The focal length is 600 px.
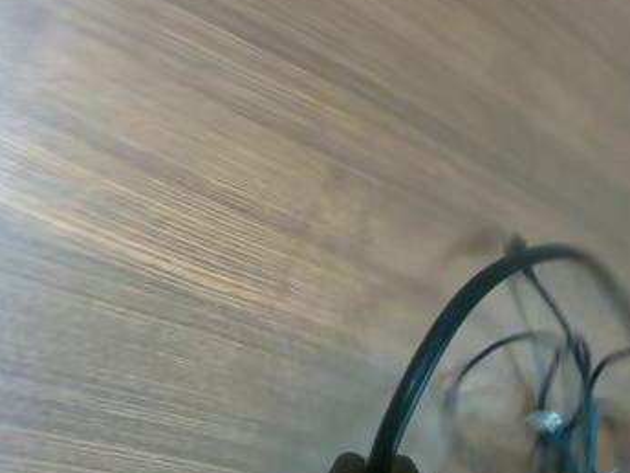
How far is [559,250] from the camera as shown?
424mm

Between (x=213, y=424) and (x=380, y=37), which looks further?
(x=380, y=37)

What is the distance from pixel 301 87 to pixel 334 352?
157 mm

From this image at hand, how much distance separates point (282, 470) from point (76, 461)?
0.349 ft

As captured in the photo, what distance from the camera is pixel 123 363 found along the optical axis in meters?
0.306

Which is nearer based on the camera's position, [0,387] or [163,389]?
[0,387]

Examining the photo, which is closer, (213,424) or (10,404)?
(10,404)

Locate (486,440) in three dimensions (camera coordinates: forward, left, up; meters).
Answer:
(0.384, -0.116, -0.138)

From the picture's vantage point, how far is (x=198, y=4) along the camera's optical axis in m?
0.338

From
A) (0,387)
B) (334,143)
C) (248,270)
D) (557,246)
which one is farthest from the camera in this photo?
(557,246)

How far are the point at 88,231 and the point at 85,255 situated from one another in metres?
0.012

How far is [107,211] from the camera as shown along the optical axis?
310 millimetres

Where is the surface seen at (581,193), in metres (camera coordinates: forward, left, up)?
(0.436, -0.203, 0.033)

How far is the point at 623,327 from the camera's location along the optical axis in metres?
0.443

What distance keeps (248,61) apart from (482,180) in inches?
6.79

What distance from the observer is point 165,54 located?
0.329 m

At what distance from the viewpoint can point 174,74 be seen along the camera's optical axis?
1.080ft

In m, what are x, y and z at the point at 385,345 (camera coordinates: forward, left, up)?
(0.362, -0.044, -0.067)

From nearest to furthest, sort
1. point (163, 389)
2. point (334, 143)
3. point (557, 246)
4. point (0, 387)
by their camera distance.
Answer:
point (0, 387)
point (163, 389)
point (334, 143)
point (557, 246)

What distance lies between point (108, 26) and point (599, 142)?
352 mm

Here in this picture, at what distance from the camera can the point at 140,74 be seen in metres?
0.323

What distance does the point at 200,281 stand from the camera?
324mm

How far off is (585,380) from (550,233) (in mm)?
115
